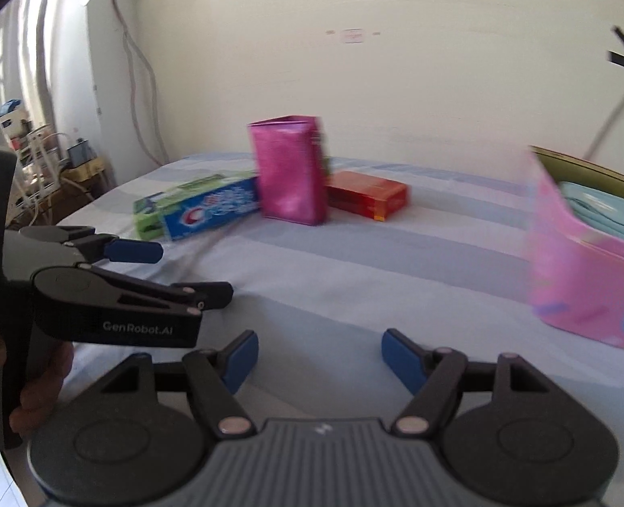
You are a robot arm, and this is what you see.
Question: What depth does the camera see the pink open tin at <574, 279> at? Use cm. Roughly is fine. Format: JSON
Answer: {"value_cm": 12}

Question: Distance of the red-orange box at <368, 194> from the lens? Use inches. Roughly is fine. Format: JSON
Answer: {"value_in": 11}

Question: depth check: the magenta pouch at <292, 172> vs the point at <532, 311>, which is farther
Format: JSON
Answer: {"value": "magenta pouch at <292, 172>"}

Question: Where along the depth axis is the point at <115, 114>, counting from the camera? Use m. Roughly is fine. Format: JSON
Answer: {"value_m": 0.58}

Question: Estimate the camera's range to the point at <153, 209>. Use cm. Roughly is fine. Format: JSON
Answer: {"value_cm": 30}

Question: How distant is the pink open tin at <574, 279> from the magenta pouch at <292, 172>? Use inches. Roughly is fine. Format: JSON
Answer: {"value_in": 9}

